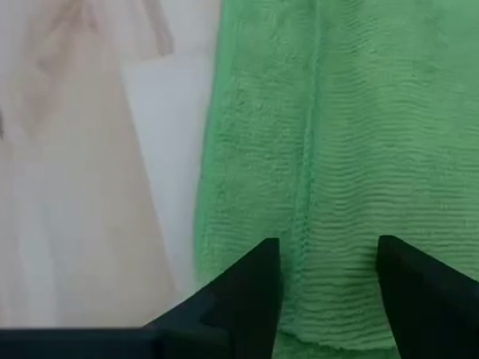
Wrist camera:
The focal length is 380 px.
For the TCP to aim directly at the hem @ <323, 323>, the required in-plane correction is 0.2 centimetres to the left and 1.6 centimetres down.
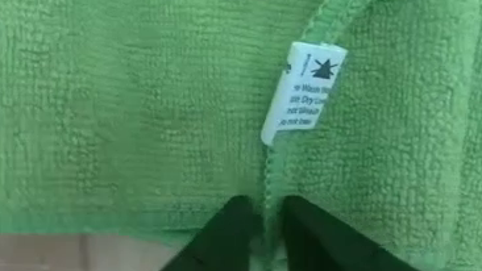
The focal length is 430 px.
For the TCP to aim directly at the white label @ <303, 90>, the required in-plane correction is 0.8 centimetres to the right and 3.0 centimetres up.
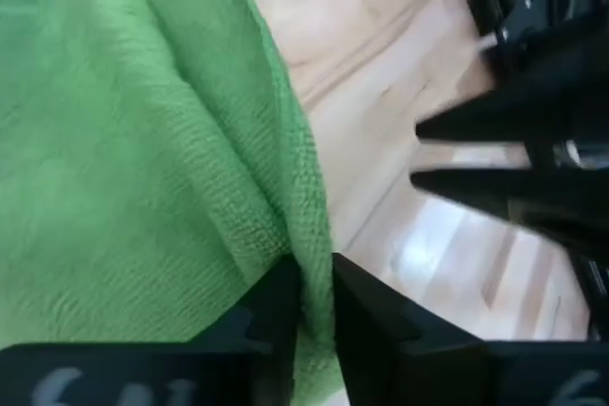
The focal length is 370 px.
For the TCP to aim directly at the towel @ <137, 169>, the required in-plane correction is 5.8 centimetres to the left and 2.4 centimetres up.
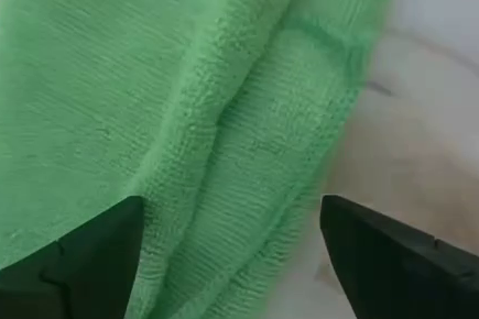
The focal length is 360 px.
For the TCP to aim directly at the lime green towel @ <174, 112>, the required in-plane correction is 1.8 centimetres to the left and 2.6 centimetres up.
